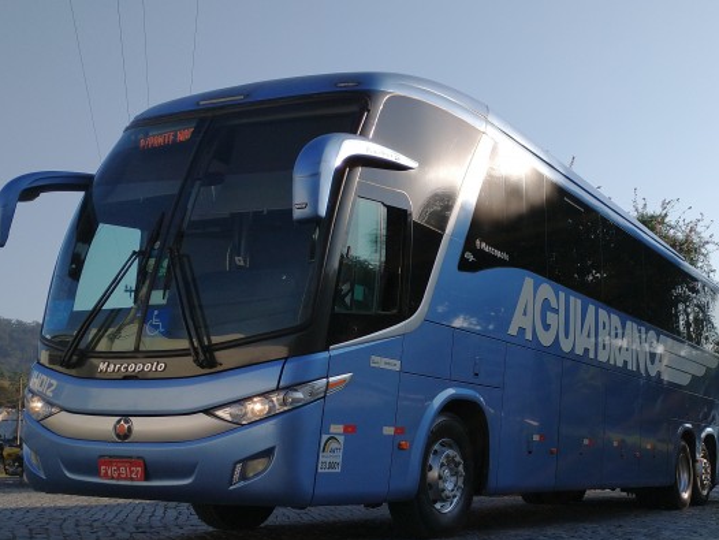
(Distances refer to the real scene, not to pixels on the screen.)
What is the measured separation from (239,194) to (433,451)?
2.89m

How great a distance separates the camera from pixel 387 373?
886cm

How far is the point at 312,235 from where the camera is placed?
8.30 metres

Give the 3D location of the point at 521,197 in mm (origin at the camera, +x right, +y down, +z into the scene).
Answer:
(1720, -769, 11582)

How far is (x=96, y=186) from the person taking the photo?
31.3ft

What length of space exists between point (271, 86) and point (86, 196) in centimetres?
188

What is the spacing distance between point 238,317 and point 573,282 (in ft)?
20.1

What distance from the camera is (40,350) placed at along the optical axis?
911cm

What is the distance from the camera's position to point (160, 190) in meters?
9.00

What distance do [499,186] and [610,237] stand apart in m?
4.48

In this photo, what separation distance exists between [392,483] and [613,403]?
21.0ft

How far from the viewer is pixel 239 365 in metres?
7.97

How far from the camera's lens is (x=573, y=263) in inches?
520

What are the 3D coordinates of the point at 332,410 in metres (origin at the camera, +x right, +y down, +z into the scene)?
(-0.20, 1.06, 8.19)

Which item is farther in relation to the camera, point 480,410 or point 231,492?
point 480,410

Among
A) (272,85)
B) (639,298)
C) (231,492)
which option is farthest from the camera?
(639,298)

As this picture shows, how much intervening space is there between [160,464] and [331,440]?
49.9 inches

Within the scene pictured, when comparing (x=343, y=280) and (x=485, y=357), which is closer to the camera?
(x=343, y=280)

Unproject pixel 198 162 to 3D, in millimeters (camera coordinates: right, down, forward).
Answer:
(-1329, -893, 9056)

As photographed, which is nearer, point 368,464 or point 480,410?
point 368,464

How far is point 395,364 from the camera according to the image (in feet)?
29.4

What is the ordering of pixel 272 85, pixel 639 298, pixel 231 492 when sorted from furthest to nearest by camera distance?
1. pixel 639 298
2. pixel 272 85
3. pixel 231 492

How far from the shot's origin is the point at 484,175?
34.8ft
